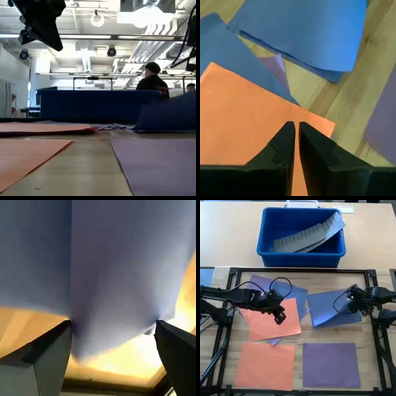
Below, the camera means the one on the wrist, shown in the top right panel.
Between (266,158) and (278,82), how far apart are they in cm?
25.4

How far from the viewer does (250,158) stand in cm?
25.7

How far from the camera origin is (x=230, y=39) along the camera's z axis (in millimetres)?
305

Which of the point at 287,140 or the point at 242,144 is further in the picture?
the point at 242,144

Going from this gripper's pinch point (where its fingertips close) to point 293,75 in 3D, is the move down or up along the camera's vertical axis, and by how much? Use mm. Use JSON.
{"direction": "up", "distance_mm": 60}

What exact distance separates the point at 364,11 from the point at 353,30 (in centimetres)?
6.9

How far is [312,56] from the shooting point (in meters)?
0.346

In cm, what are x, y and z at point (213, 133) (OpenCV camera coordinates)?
(-12.7, 5.3, 25.4)

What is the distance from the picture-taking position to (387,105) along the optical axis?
36.6 cm

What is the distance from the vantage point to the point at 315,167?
0.236 feet

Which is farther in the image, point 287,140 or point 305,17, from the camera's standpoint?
point 305,17

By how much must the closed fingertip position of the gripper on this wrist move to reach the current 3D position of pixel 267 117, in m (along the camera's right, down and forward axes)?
(-0.049, 0.012, 0.175)

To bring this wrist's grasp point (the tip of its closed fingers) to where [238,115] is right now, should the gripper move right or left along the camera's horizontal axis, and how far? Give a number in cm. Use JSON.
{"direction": "left", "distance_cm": 9.2}

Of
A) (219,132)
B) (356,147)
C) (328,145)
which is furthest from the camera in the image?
(356,147)

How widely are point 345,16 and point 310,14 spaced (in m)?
0.081

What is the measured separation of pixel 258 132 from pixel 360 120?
190 millimetres

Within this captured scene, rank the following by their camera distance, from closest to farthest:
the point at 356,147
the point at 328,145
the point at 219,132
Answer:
the point at 328,145, the point at 219,132, the point at 356,147

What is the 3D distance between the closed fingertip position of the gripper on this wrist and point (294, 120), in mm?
189

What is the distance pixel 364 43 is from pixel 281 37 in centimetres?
18.3

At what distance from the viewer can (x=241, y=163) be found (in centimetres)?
25.2

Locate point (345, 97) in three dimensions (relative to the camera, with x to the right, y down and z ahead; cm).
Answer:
(8.7, 0.0, 34.2)

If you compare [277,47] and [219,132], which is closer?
[219,132]

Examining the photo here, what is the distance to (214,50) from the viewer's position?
29.1 cm

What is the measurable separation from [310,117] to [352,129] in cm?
8.1

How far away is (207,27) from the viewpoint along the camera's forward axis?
29.9 centimetres

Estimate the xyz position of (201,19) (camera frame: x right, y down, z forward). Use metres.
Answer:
(-0.173, -0.141, 0.300)

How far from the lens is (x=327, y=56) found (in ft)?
1.169
